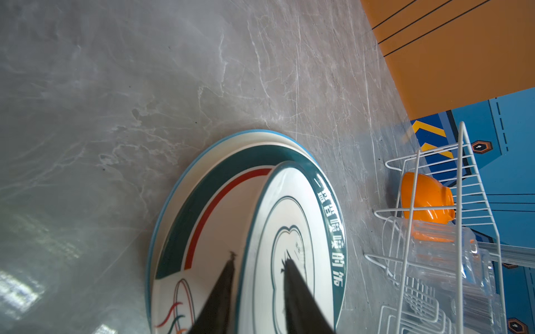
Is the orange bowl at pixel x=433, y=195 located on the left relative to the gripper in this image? No
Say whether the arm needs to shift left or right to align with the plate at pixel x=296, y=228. Right
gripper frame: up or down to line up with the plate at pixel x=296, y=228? Down
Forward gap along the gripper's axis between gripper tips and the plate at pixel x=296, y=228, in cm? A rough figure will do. Approx. 6 cm
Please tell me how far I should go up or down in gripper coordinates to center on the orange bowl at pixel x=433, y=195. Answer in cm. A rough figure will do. Down: 10 cm
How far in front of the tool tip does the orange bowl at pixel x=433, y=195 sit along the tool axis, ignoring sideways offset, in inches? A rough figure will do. Approx. 8 in
